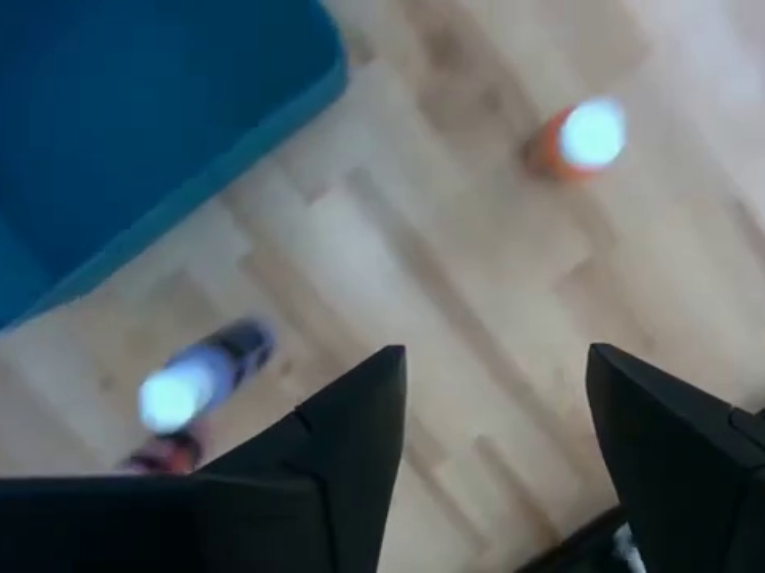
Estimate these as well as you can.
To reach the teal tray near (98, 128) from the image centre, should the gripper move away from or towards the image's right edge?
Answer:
away from
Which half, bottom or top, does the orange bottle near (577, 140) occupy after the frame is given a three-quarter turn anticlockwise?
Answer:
bottom
